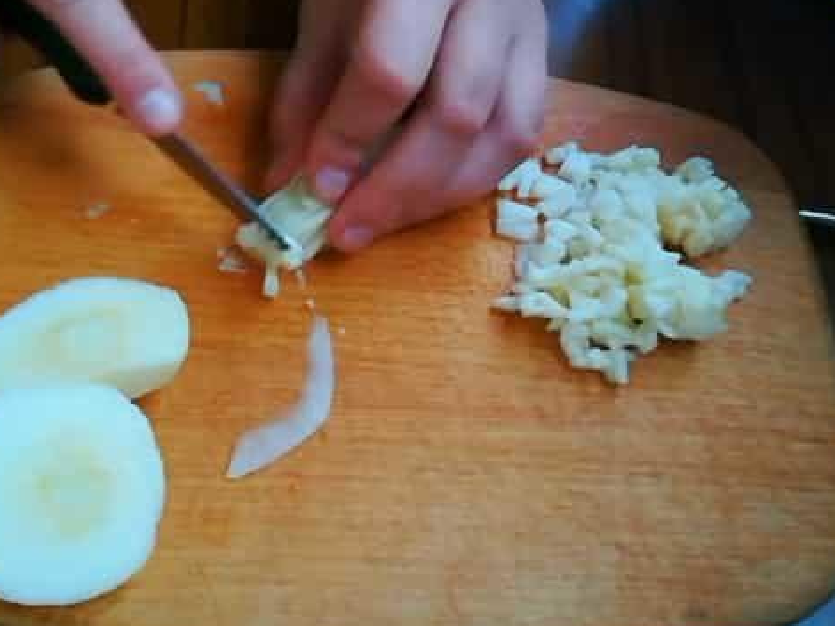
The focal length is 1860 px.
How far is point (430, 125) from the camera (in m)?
0.57
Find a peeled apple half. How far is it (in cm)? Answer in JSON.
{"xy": [52, 493], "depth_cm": 51.3}
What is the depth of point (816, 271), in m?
0.60
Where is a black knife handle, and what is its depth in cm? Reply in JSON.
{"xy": [43, 38], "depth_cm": 55.9}
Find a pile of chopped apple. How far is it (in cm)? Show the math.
Position in the image: (619, 251)
Endpoints: (496, 223), (750, 281)
Apparent size = √((750 - 496)² + (281 - 223)²) = 261 px
Actual size ≈ 8.3 cm
Depth = focal length · actual size / apparent size = 1860 · 8.3 / 261 = 59.1 cm
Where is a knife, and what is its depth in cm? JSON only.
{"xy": [102, 93], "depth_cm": 56.3}
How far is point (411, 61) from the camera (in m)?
0.56
